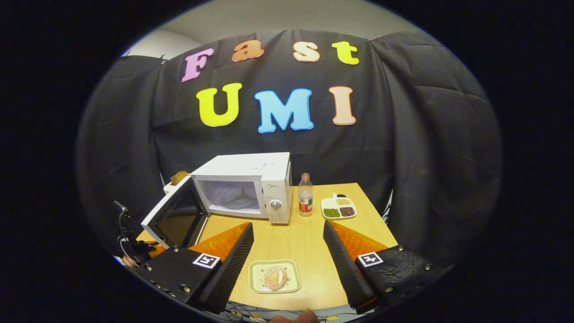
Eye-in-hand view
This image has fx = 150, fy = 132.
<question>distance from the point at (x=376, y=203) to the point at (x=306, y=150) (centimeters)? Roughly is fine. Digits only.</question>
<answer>69</answer>
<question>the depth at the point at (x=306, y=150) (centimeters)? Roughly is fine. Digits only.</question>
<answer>84</answer>
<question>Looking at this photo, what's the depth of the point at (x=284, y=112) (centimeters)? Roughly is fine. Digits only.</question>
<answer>78</answer>
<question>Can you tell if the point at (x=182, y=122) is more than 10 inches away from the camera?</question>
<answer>yes</answer>
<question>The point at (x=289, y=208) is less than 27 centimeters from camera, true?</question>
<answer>no</answer>
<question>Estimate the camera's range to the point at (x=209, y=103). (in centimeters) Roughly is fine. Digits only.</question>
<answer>74</answer>
